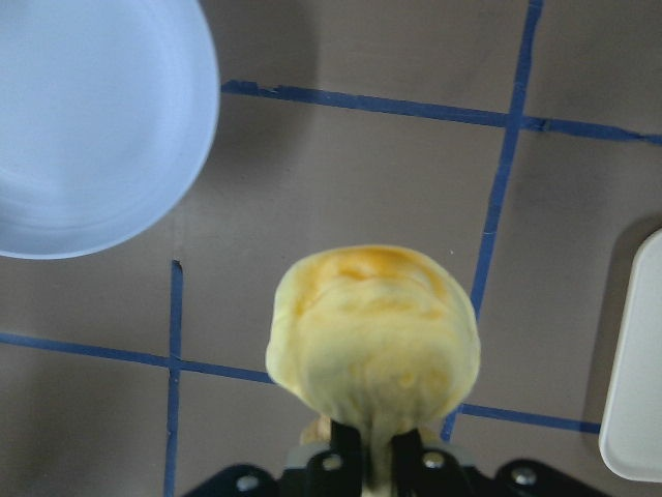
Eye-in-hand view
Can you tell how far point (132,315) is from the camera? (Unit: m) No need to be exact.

around 0.42 m

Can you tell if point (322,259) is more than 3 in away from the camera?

yes

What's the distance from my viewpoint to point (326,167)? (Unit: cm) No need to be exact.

around 37 cm

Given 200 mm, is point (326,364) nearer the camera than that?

yes

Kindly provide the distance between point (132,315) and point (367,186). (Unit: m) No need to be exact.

around 0.23 m

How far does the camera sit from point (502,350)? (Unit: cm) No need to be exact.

around 40 cm

